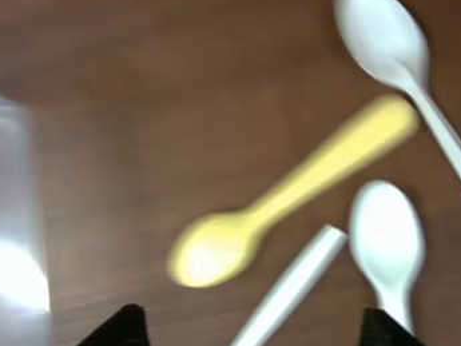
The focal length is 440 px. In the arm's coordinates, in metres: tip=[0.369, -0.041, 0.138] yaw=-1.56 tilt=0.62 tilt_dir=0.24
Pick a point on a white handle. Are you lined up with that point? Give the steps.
White handle: pixel (305, 270)
Where the gripper would land if it went straight down: (296, 277)
Gap right in the image ≈ 0.004 m
Gap up in the image ≈ 0.004 m
Image right, in the arm's axes = (cos(yaw), sin(yaw)) = (cos(-1.56), sin(-1.56)) = (0.011, -1.000)
Image up, in the arm's axes = (-sin(yaw), cos(yaw)) = (1.000, 0.011)
Move = gap right × image right + gap up × image up = 0.004 × (0.011, -1.000) + 0.004 × (1.000, 0.011) = (0.004, -0.004) m
Target = tip + move = (0.369, -0.041) + (0.004, -0.004) = (0.373, -0.045) m
Distance to move = √(0.004² + (-0.004)²) = 0.006 m
Lined up (within 0.02 m)? 0.006 < 0.02, so yes
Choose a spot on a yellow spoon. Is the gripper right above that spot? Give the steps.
Yellow spoon: pixel (217, 245)
Where the gripper would land if it went straight down: (296, 277)
Gap right in the image ≈ -0.042 m
Gap up in the image ≈ 0.017 m
Image right, in the arm's axes = (cos(yaw), sin(yaw)) = (cos(-1.56), sin(-1.56)) = (0.011, -1.000)
Image up, in the arm's axes = (-sin(yaw), cos(yaw)) = (1.000, 0.011)
Move = gap right × image right + gap up × image up = -0.042 × (0.011, -1.000) + 0.017 × (1.000, 0.011) = (0.017, 0.042) m
Target = tip + move = (0.369, -0.041) + (0.017, 0.042) = (0.386, 0.001) m
Distance to move = √(0.017² + 0.042²) = 0.045 m
Lined up (within 0.02 m)? 0.045 ≥ 0.02, so no
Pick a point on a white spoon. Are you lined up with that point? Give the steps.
White spoon: pixel (380, 30)
Where the gripper would land if it went straight down: (296, 277)
Gap right in the image ≈ 0.048 m
Gap up in the image ≈ 0.133 m
Image right, in the arm's axes = (cos(yaw), sin(yaw)) = (cos(-1.56), sin(-1.56)) = (0.011, -1.000)
Image up, in the arm's axes = (-sin(yaw), cos(yaw)) = (1.000, 0.011)
Move = gap right × image right + gap up × image up = 0.048 × (0.011, -1.000) + 0.133 × (1.000, 0.011) = (0.134, -0.047) m
Target = tip + move = (0.369, -0.041) + (0.134, -0.047) = (0.503, -0.088) m
Distance to move = √(0.134² + (-0.047)²) = 0.142 m
Lined up (within 0.02 m)? 0.142 ≥ 0.02, so no
